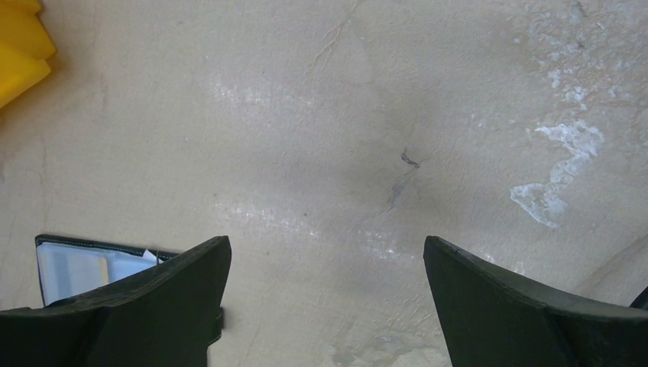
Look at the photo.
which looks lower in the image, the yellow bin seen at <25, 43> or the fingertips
the fingertips

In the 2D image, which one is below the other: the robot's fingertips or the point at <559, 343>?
the point at <559, 343>

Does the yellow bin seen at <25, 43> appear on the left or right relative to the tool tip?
left

